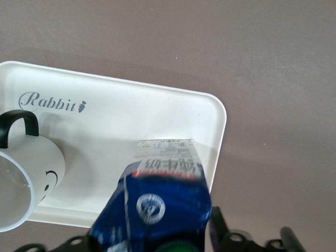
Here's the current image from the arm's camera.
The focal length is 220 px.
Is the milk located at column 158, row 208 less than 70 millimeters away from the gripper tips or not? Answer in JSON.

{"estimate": true}

